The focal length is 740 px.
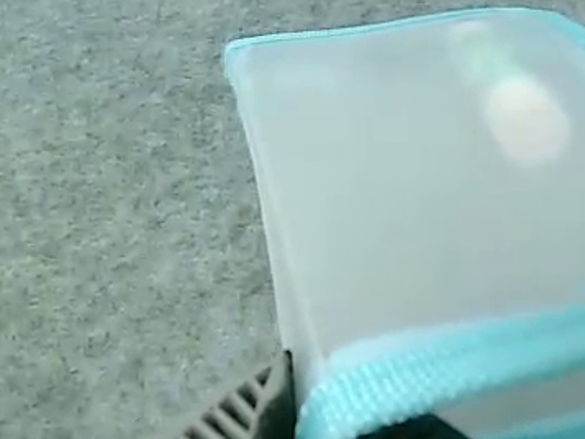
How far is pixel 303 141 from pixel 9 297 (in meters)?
0.105

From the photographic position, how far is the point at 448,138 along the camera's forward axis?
0.212 m

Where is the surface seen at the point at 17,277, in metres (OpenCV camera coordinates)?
(-0.086, 0.019, 0.246)

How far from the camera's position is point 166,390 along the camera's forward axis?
21.2 centimetres

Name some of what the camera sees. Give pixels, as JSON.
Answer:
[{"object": "limp pouch", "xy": [480, 231]}]

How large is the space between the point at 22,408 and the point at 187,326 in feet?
0.163

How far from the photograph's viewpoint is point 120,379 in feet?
0.713

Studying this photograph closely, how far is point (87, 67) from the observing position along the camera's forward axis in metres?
0.311

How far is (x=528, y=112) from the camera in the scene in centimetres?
21.8

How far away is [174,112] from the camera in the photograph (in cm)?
28.5

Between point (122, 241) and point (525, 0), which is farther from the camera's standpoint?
point (525, 0)

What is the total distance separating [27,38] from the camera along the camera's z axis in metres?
0.330

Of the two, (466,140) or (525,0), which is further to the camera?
(525,0)

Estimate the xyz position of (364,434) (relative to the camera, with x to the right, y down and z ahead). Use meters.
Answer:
(0.010, 0.030, 0.102)

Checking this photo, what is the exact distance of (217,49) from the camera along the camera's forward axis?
310 millimetres

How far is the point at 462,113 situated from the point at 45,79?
0.572ft

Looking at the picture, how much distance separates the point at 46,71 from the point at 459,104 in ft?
0.571
